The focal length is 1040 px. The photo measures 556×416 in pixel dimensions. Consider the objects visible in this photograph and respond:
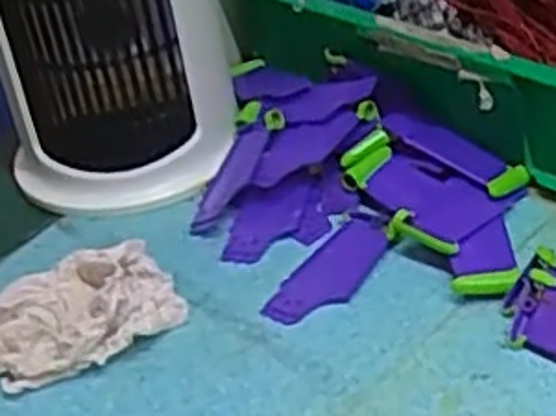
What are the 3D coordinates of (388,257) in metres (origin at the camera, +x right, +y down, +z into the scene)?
(0.059, 0.027, 0.556)

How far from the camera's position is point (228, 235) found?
59.2 centimetres

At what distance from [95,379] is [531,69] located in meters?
0.269

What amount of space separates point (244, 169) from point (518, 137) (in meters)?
0.161

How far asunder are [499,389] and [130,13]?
0.302 meters

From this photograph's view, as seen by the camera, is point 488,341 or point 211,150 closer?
point 488,341

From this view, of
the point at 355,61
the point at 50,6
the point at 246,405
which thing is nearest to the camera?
the point at 246,405

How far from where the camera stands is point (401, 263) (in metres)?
0.550

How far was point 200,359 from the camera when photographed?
0.518 metres

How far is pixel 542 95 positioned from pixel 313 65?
177mm

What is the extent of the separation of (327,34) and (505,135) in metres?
0.131

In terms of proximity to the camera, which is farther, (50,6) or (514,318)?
(50,6)

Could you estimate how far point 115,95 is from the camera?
67.9 centimetres

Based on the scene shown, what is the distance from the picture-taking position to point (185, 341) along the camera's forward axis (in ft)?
1.741

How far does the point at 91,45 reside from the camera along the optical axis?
0.623 m

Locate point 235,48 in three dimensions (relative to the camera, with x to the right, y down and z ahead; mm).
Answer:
(-30, -111, 724)

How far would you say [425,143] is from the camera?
607 mm

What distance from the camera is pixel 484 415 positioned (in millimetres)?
458

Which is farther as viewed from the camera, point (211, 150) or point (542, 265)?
point (211, 150)

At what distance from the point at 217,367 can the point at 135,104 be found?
0.237 metres

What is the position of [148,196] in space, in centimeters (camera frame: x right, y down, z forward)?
(-7.6, -0.7, 62.6)

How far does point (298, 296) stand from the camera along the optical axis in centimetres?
54.0

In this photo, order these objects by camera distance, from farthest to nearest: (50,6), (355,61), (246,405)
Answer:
(355,61) → (50,6) → (246,405)
